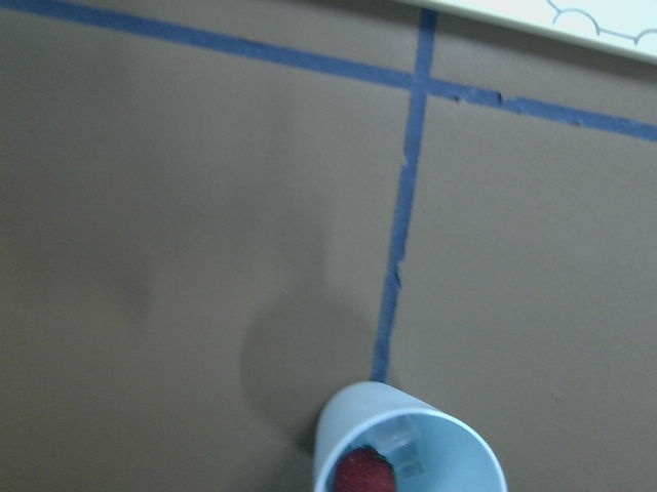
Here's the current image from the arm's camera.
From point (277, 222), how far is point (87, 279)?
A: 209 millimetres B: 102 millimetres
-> B
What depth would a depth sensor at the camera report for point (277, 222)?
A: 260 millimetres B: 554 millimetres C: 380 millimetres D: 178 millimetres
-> A
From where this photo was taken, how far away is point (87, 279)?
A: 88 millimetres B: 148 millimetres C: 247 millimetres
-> C
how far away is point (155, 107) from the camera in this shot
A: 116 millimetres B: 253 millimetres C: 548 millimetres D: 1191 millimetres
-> B
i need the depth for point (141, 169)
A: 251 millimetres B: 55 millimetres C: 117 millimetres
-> A
